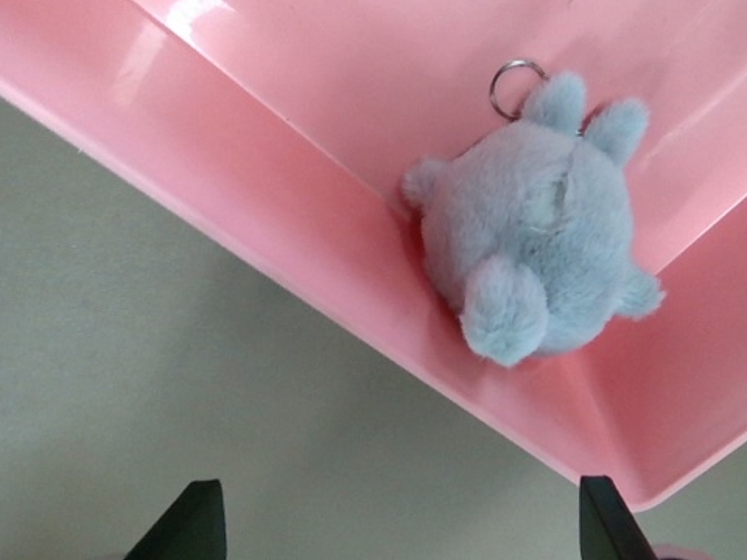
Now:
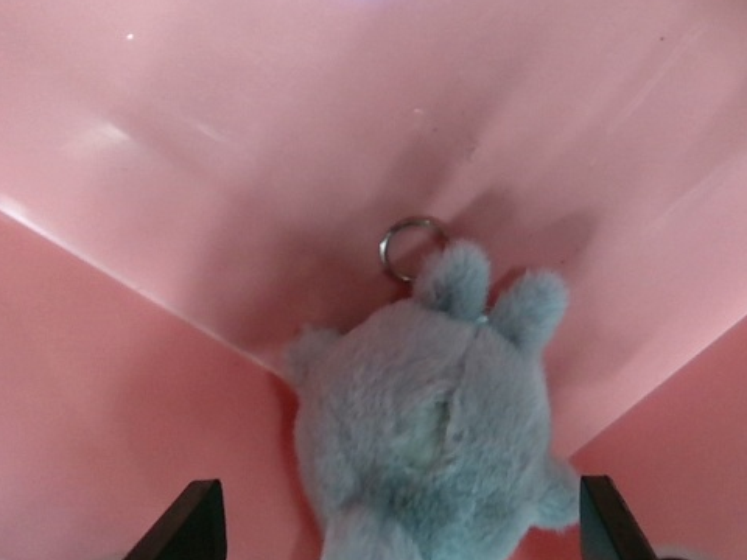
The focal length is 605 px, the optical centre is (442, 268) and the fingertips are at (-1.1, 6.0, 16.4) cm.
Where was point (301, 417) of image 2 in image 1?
[430, 215]
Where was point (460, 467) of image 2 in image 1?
[576, 227]
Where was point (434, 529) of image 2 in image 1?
[555, 276]
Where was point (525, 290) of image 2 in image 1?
[614, 112]
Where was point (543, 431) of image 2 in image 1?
[629, 227]
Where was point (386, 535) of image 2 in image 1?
[521, 272]
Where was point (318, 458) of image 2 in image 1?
[455, 231]
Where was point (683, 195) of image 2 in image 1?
[739, 47]
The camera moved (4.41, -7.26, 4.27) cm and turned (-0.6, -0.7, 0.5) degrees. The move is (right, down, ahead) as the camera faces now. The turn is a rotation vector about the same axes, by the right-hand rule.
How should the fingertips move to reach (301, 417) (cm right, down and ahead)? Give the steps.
Same point in image 1: (430, 215)
Lens distortion: small
Without the rotation = (430, 215) rotated by (0.6, 0.7, -0.5) degrees = (437, 209)
Parallax in y = 209 − 417 = -208 px
Pixels from centre = 209 − 268 = -59 px
Depth = (focal length × move down − pixels from centre × move ahead) / parallax = (605 × (-7.26) − (-59) × 4.27) / (-208) = (-4392.3 − (-251.93)) / (-208) = -4140.37 / (-208) = 19.9 cm
Right of the camera = (x − centre x) × depth / focal length = (301 − 442) × 19.9 / 605 = -4.6 cm
Down from the camera = (y − centre y) × depth / focal length = (417 − 268) × 19.9 / 605 = 4.9 cm
From the fingertips = (right, down, depth) − fingertips = (-4.6, 4.9, 19.9) − (-1.1, 6.0, 16.4) = (-3.5, -1.1, 3.5) cm
Between the fingers? no
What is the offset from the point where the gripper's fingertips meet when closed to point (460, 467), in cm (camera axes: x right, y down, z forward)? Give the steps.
Same point in image 1: (576, 227)
Lens distortion: small
Without the rotation = (576, 227) rotated by (0.6, 0.7, -0.5) degrees = (583, 219)
Parallax in y = 219 − 467 = -248 px
Pixels from centre = 219 − 268 = -49 px
Depth = (focal length × move down − pixels from centre × move ahead) / parallax = (605 × (-7.26) − (-49) × 4.27) / (-248) = (-4392.3 − (-209.23)) / (-248) = -4183.07 / (-248) = 16.9 cm
Right of the camera = (x − centre x) × depth / focal length = (460 − 442) × 16.9 / 605 = 0.5 cm
Down from the camera = (y − centre y) × depth / focal length = (467 − 268) × 16.9 / 605 = 5.6 cm
From the fingertips = (right, down, depth) − fingertips = (0.5, 5.6, 16.9) − (-1.1, 6.0, 16.4) = (1.6, -0.4, 0.5) cm
Between the fingers? maybe
